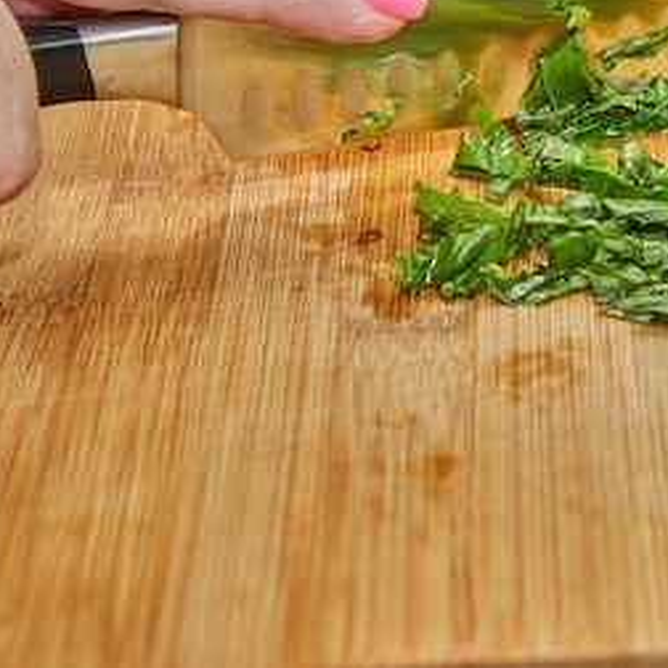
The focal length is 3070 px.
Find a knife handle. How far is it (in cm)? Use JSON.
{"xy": [104, 56], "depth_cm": 58.5}
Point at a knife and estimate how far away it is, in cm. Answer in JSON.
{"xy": [422, 51], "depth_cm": 62.5}
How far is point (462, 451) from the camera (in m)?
0.53
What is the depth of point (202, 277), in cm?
58.9
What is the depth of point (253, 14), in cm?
59.1
